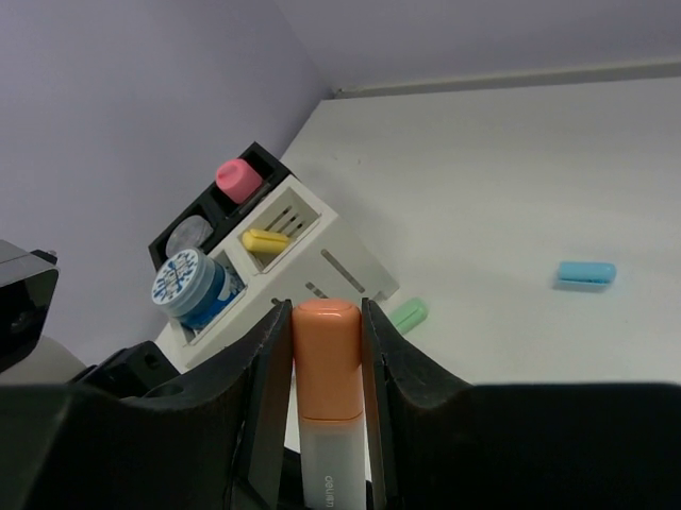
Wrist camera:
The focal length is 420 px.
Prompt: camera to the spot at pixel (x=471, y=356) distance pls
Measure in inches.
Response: 14.5 inches

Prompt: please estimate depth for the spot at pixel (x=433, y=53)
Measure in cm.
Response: 60.3 centimetres

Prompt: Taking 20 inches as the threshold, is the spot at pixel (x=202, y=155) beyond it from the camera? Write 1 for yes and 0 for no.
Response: 1

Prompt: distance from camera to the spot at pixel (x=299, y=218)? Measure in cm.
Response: 44.9 centimetres

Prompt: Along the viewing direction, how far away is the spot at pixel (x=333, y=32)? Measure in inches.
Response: 26.3 inches

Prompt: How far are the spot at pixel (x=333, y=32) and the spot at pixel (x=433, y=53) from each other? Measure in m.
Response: 0.173 metres

